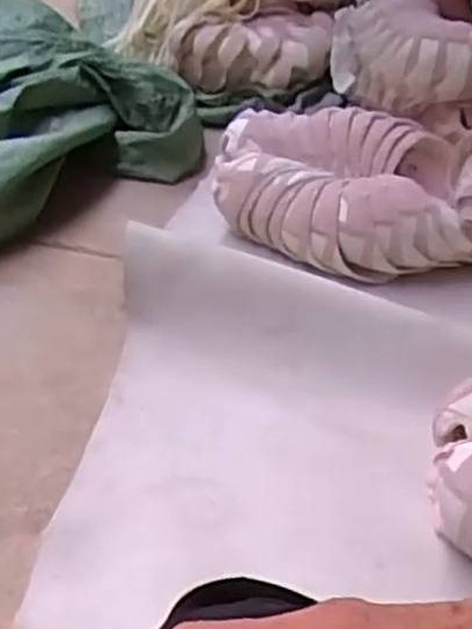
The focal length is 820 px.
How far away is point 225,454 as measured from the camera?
0.952 metres

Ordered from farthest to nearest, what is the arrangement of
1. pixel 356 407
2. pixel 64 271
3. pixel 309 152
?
1. pixel 309 152
2. pixel 64 271
3. pixel 356 407

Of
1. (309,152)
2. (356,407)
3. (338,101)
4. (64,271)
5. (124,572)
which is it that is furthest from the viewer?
(338,101)

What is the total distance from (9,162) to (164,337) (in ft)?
1.230

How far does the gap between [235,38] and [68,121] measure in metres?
0.473

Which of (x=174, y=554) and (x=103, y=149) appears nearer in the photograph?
(x=174, y=554)

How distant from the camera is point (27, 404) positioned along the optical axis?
0.991 meters

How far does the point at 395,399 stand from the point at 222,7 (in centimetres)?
100.0

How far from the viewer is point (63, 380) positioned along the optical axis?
1020mm

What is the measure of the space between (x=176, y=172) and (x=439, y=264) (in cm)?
52.0

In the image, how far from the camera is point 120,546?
2.816 feet

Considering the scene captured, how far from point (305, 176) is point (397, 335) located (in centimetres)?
32.6

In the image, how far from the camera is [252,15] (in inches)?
68.55

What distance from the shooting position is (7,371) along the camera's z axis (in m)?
1.025

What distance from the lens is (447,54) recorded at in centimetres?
135.6

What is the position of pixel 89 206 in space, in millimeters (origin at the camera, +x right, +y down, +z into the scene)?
(-245, -182, 1379)

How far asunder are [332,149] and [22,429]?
693mm

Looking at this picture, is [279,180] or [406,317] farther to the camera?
[279,180]

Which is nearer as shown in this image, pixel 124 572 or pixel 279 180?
pixel 124 572

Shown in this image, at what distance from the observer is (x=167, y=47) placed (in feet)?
5.604

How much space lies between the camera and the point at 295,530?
0.896m

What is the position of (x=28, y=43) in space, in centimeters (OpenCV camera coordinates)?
(-37.7, -49.3, 149.6)

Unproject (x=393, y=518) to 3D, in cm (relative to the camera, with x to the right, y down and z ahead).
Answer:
(17.8, 23.0, 91.4)
